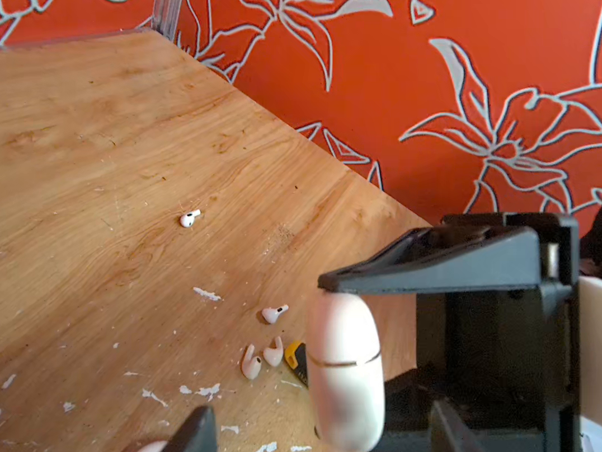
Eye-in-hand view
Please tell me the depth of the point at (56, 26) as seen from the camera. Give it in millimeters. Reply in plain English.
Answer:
The camera is separated from the point at (56, 26) by 588 mm.
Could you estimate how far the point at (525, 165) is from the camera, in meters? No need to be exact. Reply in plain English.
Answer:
In camera coordinates, the point at (525, 165) has a depth of 0.62 m.
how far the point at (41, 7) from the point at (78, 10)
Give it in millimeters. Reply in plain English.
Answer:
The estimated distance from the point at (78, 10) to the point at (41, 7) is 62 mm.
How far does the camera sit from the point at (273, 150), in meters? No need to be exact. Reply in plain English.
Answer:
The distance from the camera to the point at (273, 150) is 0.61 m.
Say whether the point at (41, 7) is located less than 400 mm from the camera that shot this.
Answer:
No
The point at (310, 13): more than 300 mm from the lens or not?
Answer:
Yes
